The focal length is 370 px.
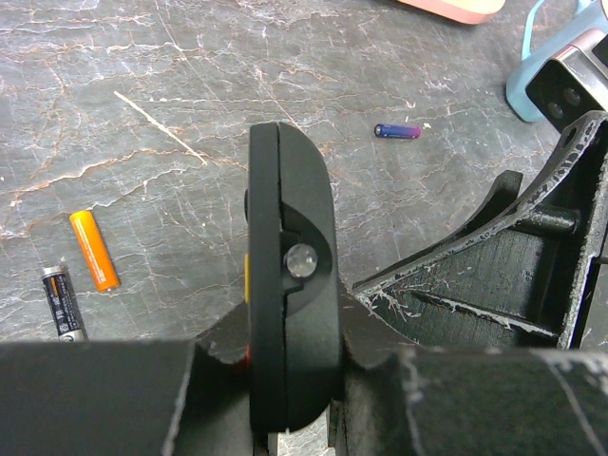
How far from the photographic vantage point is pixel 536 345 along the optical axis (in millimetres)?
127

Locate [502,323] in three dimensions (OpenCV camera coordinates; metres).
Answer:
(0.068, 0.034, 0.131)

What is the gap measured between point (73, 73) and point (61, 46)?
2.0 centimetres

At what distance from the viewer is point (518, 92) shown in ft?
1.31

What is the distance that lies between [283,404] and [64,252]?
0.564 ft

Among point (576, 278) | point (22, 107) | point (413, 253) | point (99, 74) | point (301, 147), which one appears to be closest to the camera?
point (301, 147)

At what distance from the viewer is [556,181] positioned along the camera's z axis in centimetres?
12.5

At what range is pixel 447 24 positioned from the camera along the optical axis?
1.352 ft

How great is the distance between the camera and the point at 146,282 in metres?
0.20

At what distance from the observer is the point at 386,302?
14.5 centimetres

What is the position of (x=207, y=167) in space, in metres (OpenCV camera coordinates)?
(-0.065, -0.039, 0.237)

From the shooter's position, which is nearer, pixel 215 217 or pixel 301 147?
pixel 301 147

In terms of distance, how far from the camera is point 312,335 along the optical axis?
72 millimetres

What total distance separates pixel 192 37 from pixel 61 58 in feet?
0.28

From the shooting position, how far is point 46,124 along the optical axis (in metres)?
0.20

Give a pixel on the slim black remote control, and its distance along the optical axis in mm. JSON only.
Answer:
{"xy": [285, 237], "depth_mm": 77}

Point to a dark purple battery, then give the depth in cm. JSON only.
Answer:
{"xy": [397, 129], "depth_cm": 31.4}

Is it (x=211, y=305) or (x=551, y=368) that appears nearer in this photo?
(x=551, y=368)

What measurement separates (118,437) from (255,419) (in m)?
0.04
